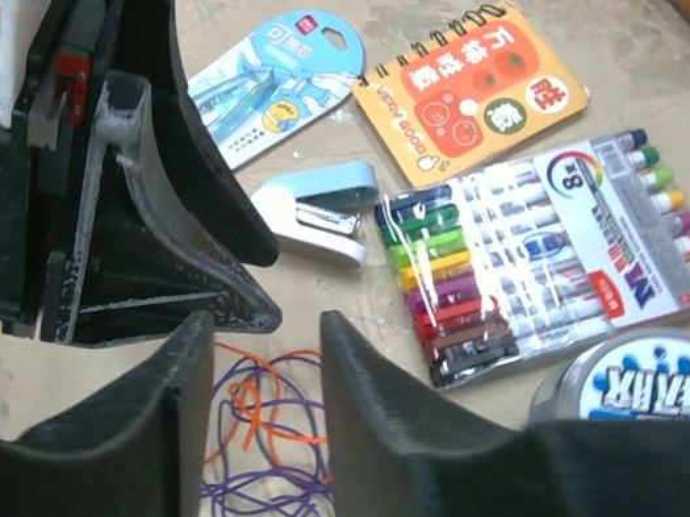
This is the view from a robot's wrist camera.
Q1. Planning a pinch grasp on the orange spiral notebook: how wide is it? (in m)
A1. 0.103

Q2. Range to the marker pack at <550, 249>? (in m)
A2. 0.273

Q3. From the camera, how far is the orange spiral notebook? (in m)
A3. 0.311

